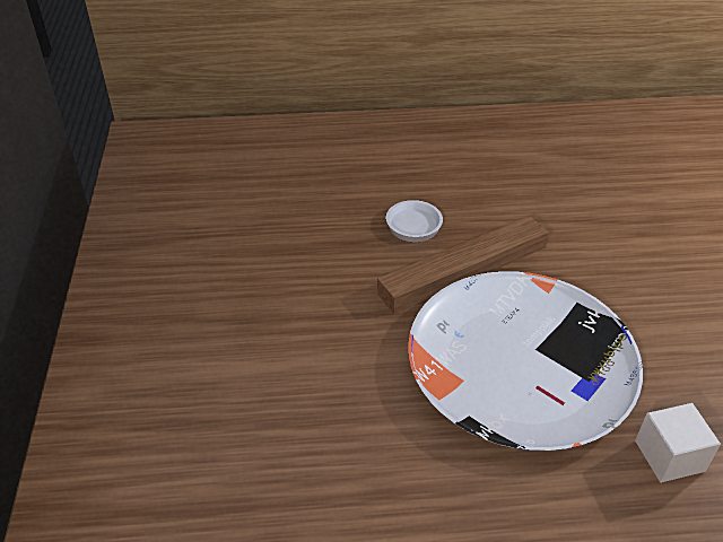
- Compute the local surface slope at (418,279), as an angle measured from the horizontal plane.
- approx. 0 degrees
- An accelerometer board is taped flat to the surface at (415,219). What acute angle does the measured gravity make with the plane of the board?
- approx. 90 degrees
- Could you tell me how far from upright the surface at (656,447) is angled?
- approx. 0 degrees
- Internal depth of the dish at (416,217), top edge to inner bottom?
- approx. 0.008 m
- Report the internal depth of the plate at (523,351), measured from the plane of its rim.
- approx. 0.016 m
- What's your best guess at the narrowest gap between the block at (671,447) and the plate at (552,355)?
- approx. 0.015 m
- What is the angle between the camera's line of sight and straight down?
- approx. 46 degrees
